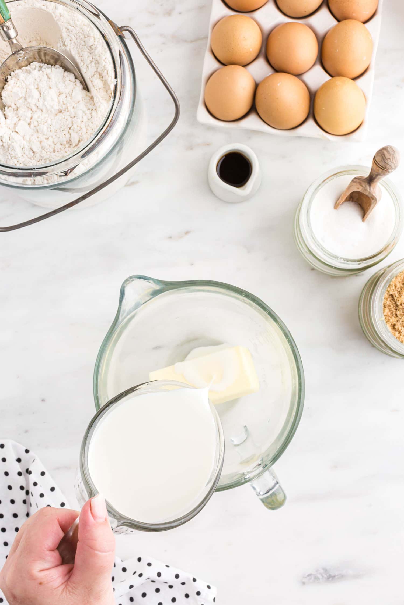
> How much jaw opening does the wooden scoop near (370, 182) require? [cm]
approx. 2.8 centimeters
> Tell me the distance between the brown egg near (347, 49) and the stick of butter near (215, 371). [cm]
approx. 33.3 centimeters
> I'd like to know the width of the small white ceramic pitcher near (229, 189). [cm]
approx. 5.3 centimeters
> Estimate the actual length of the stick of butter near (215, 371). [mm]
approx. 92 millimeters
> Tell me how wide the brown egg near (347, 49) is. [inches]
approx. 1.9 inches
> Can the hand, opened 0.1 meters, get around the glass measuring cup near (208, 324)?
no
